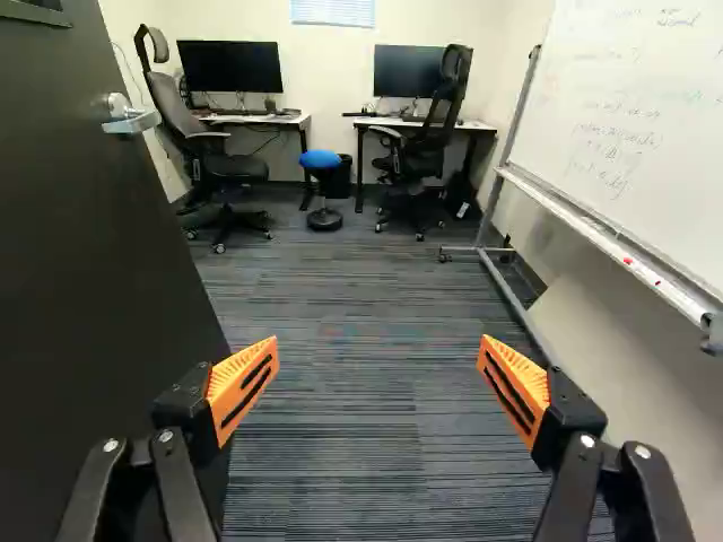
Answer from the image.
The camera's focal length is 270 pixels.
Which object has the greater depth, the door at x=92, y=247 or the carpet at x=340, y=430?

The farther one is the carpet.

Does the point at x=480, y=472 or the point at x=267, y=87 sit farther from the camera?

The point at x=267, y=87 is deeper.

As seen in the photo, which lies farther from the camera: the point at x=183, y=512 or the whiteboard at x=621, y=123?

The whiteboard at x=621, y=123 is more distant.

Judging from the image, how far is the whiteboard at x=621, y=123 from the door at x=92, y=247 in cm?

Around 144.9 cm.

